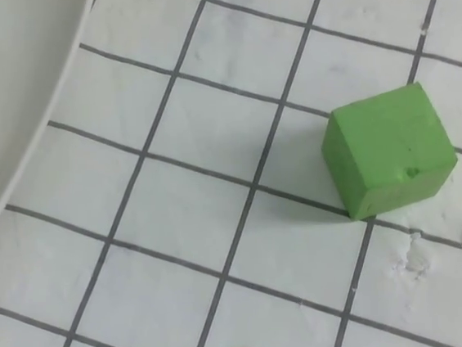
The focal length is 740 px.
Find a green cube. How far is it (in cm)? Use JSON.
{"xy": [390, 157], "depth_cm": 26.3}
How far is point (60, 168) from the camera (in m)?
0.31
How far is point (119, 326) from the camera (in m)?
0.28
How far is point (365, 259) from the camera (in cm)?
28.7
